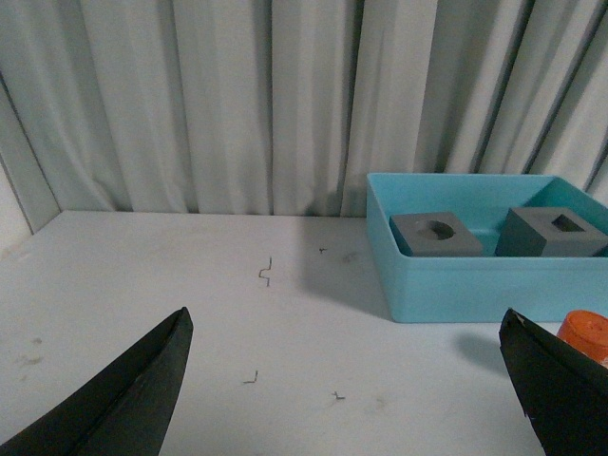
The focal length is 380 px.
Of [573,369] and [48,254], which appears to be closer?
[573,369]

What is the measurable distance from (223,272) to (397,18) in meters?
0.418

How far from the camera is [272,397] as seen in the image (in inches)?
14.82

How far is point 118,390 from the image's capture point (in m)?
0.069

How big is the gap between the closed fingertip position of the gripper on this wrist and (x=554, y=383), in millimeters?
51

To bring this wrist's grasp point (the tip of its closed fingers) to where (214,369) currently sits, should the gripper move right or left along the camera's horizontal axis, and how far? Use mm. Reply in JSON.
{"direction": "left", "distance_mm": 105}

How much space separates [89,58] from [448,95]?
0.537 meters

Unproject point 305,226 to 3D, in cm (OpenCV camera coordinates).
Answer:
(0.3, -1.3, 65.6)

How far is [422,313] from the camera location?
453mm

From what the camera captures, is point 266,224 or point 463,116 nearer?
point 463,116

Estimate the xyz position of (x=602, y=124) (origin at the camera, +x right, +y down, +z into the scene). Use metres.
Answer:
(0.461, -0.168, 0.579)

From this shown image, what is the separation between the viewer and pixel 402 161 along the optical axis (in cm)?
61.6

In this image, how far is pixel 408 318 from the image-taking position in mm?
458

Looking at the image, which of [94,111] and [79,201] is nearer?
[94,111]

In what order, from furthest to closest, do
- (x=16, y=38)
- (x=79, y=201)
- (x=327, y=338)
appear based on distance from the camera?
1. (x=79, y=201)
2. (x=16, y=38)
3. (x=327, y=338)

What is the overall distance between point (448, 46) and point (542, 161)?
0.251 meters

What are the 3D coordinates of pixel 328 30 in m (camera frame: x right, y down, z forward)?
(0.034, -0.278, 0.517)

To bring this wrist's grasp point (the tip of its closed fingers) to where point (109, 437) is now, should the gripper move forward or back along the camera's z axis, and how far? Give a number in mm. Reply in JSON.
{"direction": "back", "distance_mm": 36}

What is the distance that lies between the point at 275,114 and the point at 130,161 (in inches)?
9.93

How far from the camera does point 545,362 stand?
0.082 m

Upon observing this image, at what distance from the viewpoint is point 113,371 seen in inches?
2.93

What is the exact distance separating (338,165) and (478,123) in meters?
0.225

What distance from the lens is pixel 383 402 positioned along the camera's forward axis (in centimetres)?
37.2

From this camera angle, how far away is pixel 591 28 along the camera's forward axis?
51.2cm

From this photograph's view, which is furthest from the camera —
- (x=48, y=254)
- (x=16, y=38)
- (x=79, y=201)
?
(x=79, y=201)

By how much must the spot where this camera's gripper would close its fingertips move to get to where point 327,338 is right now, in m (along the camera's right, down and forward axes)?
(0.019, 0.101, 0.342)

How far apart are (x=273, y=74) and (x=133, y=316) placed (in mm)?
381
